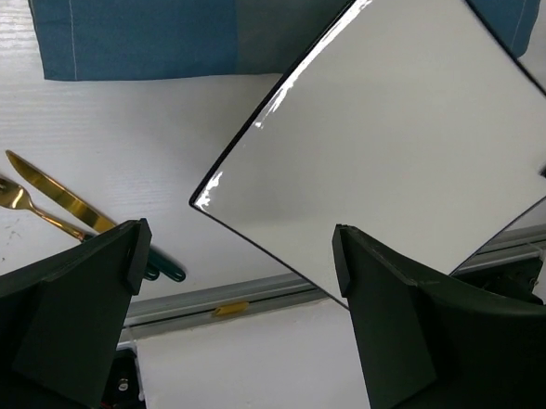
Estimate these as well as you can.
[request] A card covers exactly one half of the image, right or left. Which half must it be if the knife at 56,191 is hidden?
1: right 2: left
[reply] 2: left
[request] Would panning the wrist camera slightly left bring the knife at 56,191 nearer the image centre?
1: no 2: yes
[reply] 2: yes
